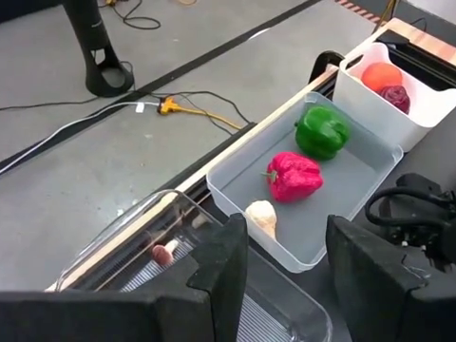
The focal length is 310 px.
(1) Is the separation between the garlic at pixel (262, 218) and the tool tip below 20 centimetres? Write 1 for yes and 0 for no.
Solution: 0
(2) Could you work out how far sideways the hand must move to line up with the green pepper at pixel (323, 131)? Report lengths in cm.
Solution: For the green pepper at pixel (323, 131): 8.7 centimetres right.
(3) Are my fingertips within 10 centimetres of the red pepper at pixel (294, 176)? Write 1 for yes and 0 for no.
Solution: 0
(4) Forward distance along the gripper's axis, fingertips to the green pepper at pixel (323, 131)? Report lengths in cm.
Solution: 37.5 centimetres more.
